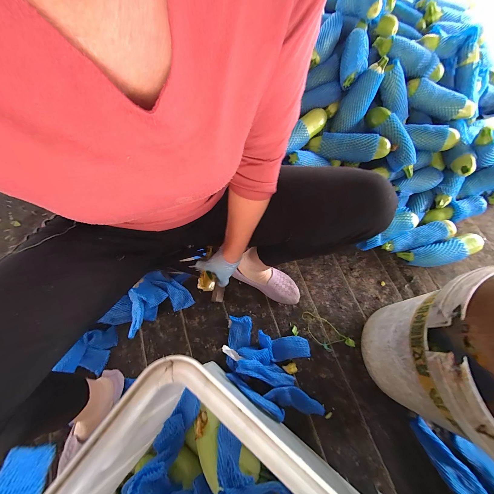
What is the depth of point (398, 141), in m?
0.654
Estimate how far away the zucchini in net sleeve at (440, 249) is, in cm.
70.5
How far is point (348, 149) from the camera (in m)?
0.657
